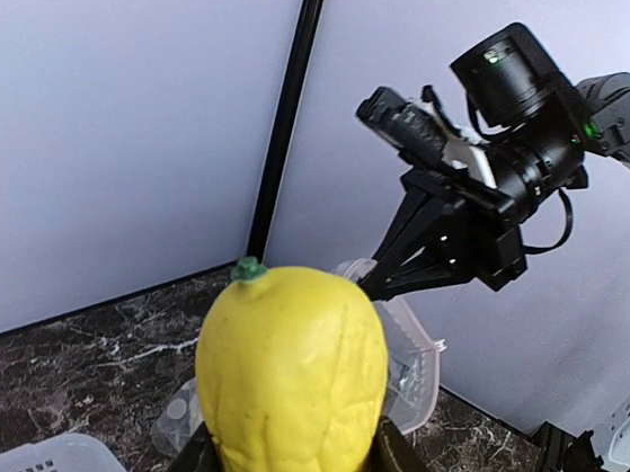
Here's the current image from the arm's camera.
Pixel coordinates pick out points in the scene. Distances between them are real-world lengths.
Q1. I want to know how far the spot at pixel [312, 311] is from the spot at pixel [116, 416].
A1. 46.5cm.

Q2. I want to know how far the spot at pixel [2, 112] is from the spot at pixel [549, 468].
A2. 93.8cm.

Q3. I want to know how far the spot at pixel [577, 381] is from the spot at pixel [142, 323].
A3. 75.0cm.

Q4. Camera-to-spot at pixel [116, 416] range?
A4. 40.3cm.

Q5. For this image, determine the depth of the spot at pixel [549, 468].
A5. 46.1cm.

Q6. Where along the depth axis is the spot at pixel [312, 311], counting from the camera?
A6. 7.0cm.

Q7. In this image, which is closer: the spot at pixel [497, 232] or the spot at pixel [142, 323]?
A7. The spot at pixel [497, 232].

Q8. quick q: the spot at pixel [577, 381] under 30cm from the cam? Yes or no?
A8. No.

